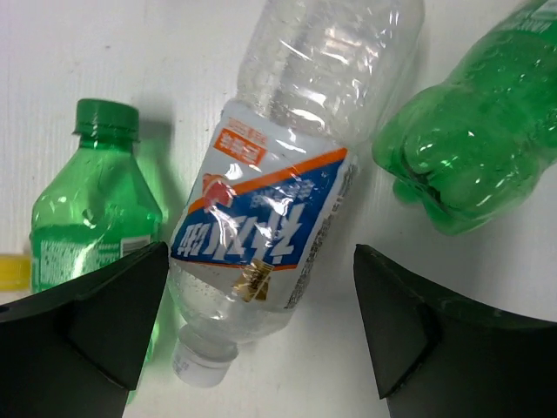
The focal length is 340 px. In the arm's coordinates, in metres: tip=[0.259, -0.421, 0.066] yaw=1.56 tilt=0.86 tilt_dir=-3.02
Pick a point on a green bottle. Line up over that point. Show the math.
Green bottle: at (468, 148)
Where the gripper would land: (259, 250)
Gap right in the image ≈ 0.081 m
Gap up in the image ≈ 0.040 m
Image right, in the arm's axes = (cos(yaw), sin(yaw)) = (cos(1.56), sin(1.56)) = (0.011, 1.000)
Image up, in the arm's axes = (-sin(yaw), cos(yaw)) = (-1.000, 0.011)
Move = gap right × image right + gap up × image up = 0.081 × (0.011, 1.000) + 0.040 × (-1.000, 0.011) = (-0.039, 0.081) m
New position = tip + move = (0.259, -0.421) + (-0.039, 0.081) = (0.220, -0.340) m
Distance to move = √((-0.039)² + 0.081²) = 0.090 m
Lined up before moving (within 0.02 m)? 0.090 ≥ 0.02, so no
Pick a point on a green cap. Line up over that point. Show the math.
Green cap: at (99, 117)
Where the gripper would land: (259, 250)
Gap right in the image ≈ -0.080 m
Gap up in the image ≈ 0.062 m
Image right, in the arm's axes = (cos(yaw), sin(yaw)) = (cos(1.56), sin(1.56)) = (0.011, 1.000)
Image up, in the arm's axes = (-sin(yaw), cos(yaw)) = (-1.000, 0.011)
Move = gap right × image right + gap up × image up = -0.080 × (0.011, 1.000) + 0.062 × (-1.000, 0.011) = (-0.063, -0.079) m
New position = tip + move = (0.259, -0.421) + (-0.063, -0.079) = (0.196, -0.500) m
Distance to move = √((-0.063)² + (-0.079)²) = 0.101 m
Lined up before moving (within 0.02 m)? 0.101 ≥ 0.02, so no
